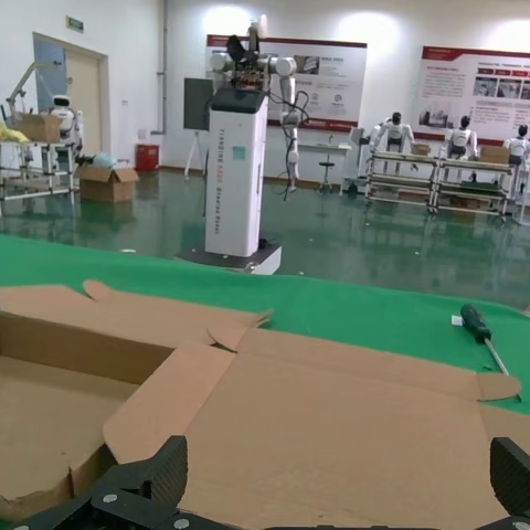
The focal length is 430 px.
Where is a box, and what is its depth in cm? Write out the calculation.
Location: (103, 184)
Edges: (81, 183), (134, 186)
Apparent size = √((134 - 81)² + (186 - 183)²) = 53 px
Real size ≈ 61.3 cm
Depth = focal length × real size / apparent size = 430 × 61.3 / 53 = 497.3 cm
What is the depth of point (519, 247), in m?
4.585
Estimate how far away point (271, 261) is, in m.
2.754
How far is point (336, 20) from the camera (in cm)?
609.9
